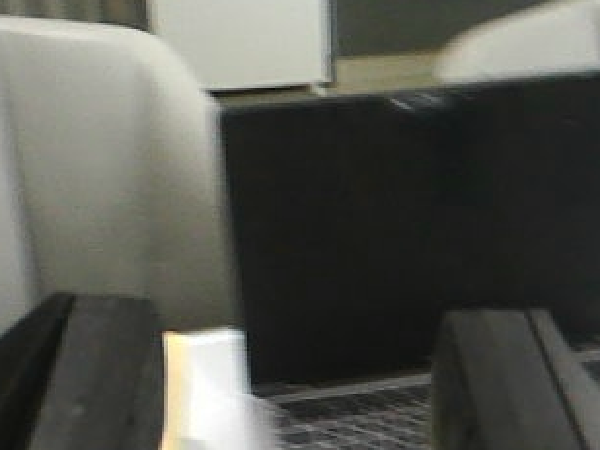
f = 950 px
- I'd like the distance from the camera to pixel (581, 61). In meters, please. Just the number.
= 0.982
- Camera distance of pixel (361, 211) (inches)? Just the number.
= 25.9
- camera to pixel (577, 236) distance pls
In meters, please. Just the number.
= 0.695
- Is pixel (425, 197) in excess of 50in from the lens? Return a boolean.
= false
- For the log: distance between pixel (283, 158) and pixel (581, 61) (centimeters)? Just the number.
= 47.8
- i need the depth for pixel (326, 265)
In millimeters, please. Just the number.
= 666
